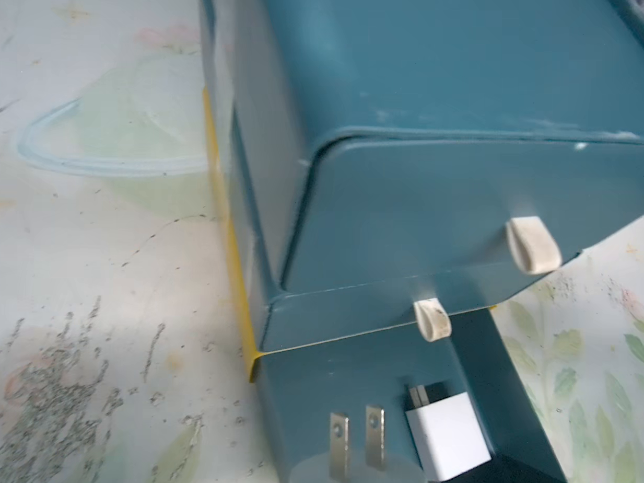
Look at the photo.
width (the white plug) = 52 mm
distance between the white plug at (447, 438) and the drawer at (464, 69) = 232 mm
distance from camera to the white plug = 262 mm
